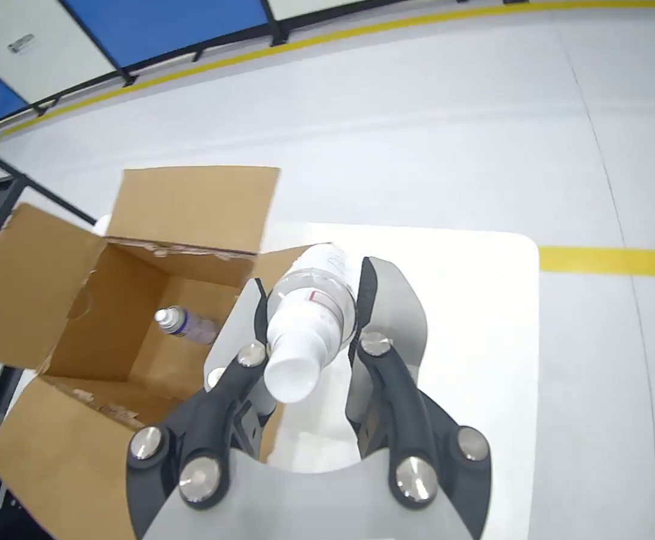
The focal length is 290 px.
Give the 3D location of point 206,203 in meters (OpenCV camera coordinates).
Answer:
(-0.175, -0.091, 0.409)

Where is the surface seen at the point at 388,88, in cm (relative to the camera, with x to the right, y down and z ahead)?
(33.4, -101.9, 161.0)

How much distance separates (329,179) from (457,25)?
1365 mm

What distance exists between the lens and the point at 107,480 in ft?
0.925

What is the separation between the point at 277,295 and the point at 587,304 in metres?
1.128

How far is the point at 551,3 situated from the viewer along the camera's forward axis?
1.573 m

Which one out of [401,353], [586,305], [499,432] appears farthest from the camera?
[586,305]

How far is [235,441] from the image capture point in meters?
0.073

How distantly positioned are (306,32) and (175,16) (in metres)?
0.916

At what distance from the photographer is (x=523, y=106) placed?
1.342 m

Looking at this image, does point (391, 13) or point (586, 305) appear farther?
point (391, 13)

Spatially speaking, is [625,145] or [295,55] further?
[295,55]

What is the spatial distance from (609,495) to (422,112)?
159.1 cm

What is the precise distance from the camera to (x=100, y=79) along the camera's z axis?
2.389m

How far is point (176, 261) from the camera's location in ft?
1.580

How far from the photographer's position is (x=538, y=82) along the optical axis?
138.2cm

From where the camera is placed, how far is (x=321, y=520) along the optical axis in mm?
54

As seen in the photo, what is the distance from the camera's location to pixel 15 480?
302 millimetres

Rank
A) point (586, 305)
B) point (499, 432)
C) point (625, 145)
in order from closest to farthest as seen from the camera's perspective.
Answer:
point (499, 432)
point (586, 305)
point (625, 145)

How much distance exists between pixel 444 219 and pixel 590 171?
2.047 feet

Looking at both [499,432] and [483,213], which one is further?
[483,213]

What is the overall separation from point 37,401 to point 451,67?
2.066 metres

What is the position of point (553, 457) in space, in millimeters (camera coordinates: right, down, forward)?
(590, 492, 741)
